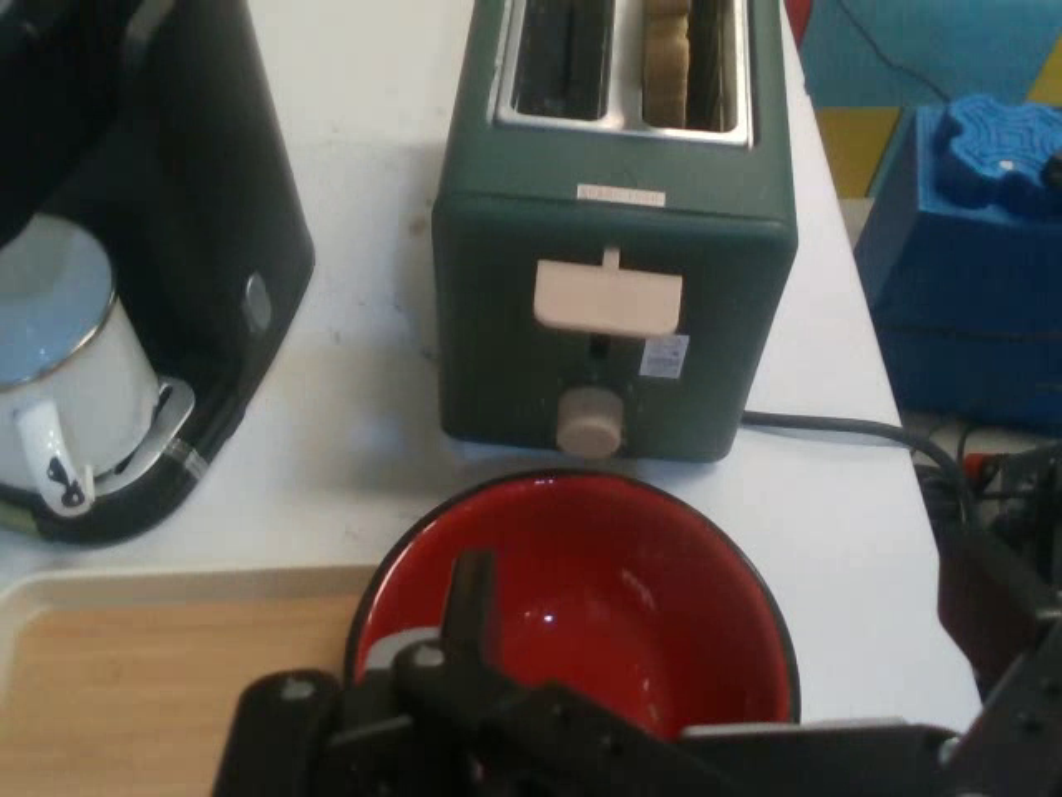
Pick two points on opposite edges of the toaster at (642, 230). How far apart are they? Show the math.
Physical size: about 12.5 cm
Edge pixels: (432, 230), (795, 230)
Apparent size = 795 - 432 = 363 px
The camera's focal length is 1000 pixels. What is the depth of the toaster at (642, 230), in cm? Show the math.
Distance = focal length * physical size / apparent size = 1000 * 12.5 / 363 = 34.4 cm
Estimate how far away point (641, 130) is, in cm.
35.9
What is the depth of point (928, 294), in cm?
100.5
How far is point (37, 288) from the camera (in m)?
0.37
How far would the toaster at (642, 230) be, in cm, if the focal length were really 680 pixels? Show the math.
Distance = focal length * physical size / apparent size = 680 * 12.5 / 363 = 23.4 cm
